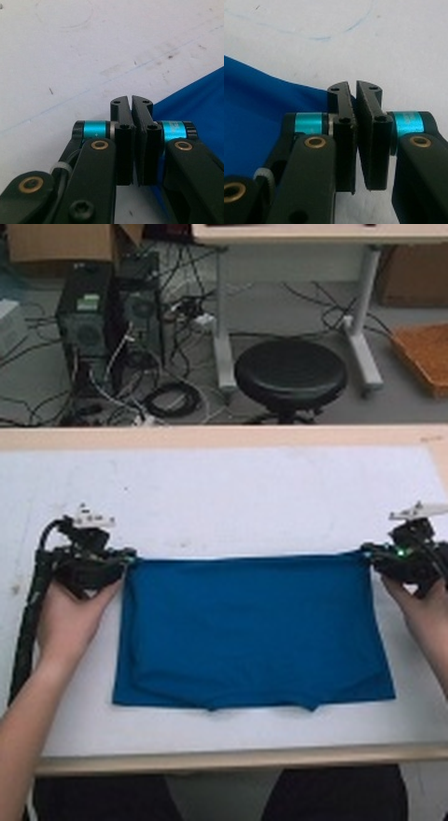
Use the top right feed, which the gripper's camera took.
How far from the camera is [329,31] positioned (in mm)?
163

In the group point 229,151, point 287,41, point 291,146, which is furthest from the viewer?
point 287,41

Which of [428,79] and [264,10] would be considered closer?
[428,79]

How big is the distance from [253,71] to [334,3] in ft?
0.26

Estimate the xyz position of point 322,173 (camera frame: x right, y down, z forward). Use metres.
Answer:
(-0.003, 0.015, 0.060)

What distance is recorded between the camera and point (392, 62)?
150mm

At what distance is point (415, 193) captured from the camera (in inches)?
2.56

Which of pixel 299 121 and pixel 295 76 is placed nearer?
pixel 299 121

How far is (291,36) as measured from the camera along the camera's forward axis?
163 millimetres

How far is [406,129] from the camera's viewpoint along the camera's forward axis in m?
0.09

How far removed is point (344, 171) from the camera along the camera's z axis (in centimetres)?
8.7

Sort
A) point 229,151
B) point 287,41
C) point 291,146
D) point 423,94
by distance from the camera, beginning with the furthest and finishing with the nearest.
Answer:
point 287,41 → point 423,94 → point 229,151 → point 291,146

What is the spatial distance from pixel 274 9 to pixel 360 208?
143mm

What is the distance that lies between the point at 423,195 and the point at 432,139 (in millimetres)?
20

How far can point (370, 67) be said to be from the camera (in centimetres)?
14.9

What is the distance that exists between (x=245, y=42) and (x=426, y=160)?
0.461 feet

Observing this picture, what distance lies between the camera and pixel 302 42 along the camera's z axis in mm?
160

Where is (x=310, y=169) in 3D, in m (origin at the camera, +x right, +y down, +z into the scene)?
(-0.006, 0.014, 0.061)

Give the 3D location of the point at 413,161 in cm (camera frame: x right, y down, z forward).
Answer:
(2.0, 1.3, 6.5)

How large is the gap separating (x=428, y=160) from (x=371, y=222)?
0.195 ft

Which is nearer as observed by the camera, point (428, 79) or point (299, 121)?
point (299, 121)

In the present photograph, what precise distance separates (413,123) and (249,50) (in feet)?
0.39

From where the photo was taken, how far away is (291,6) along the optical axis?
0.577 ft
